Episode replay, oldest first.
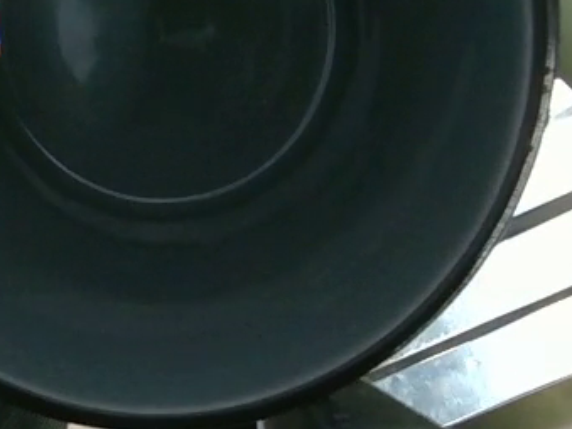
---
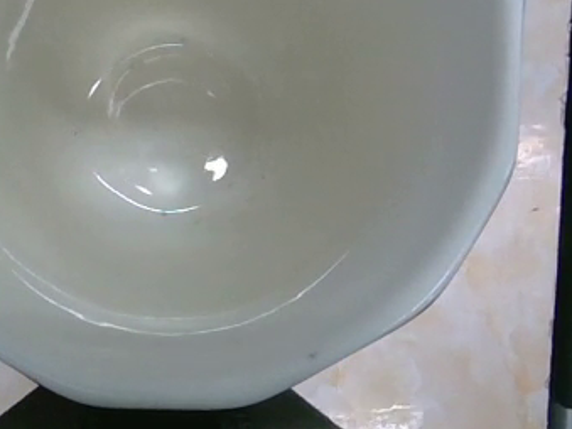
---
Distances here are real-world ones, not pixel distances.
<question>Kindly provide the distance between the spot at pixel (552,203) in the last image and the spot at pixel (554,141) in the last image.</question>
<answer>0.019 metres</answer>
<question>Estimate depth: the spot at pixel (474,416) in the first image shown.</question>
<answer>0.205 metres</answer>
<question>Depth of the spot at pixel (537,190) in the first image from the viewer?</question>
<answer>0.189 metres</answer>
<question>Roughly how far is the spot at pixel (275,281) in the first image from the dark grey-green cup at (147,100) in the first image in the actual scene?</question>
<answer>0.043 metres</answer>
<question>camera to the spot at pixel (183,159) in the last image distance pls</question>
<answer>0.144 metres</answer>
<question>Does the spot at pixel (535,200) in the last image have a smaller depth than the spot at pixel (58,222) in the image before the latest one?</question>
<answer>No</answer>
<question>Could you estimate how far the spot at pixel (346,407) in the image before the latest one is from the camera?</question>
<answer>0.095 metres</answer>
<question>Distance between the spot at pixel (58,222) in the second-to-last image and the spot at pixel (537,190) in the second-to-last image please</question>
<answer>0.124 metres</answer>
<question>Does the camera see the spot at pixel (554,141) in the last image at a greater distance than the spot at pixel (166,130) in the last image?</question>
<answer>Yes</answer>
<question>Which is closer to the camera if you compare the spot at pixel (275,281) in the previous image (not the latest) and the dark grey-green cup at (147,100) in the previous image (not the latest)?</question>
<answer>The spot at pixel (275,281) in the previous image (not the latest)</answer>
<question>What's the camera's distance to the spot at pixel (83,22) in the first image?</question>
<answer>0.120 metres</answer>
